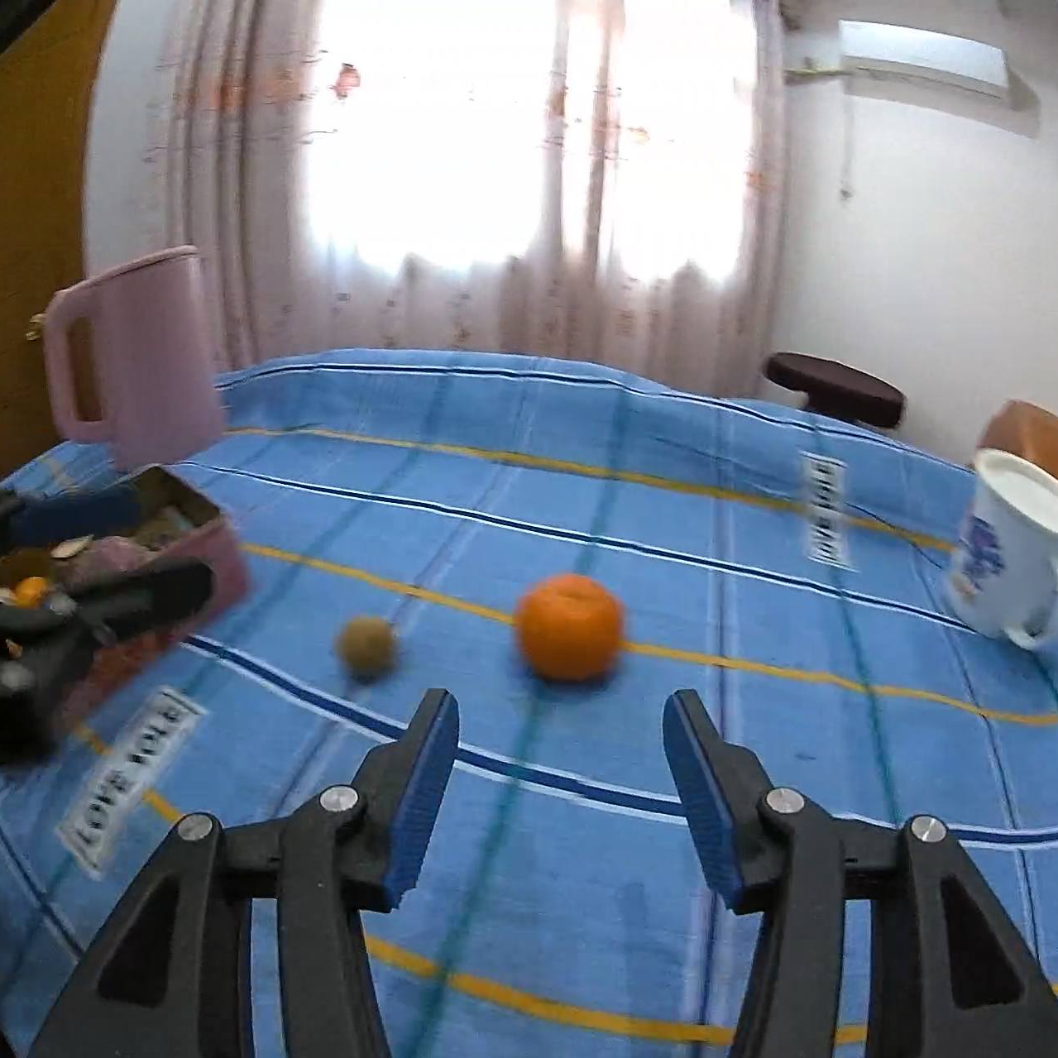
If this photo were flipped top to bottom, would the pink pitcher appear to the right or left of the orange seen at (567, 621)?
left
If a lamp at the camera lit two equally pale objects, which would get more light, the orange seen at (567, 621) or the pink pitcher?
the orange
Scanning the image column by column from right to left, which do you reach first, the pink pitcher or the orange seen at (567, 621)?
the orange
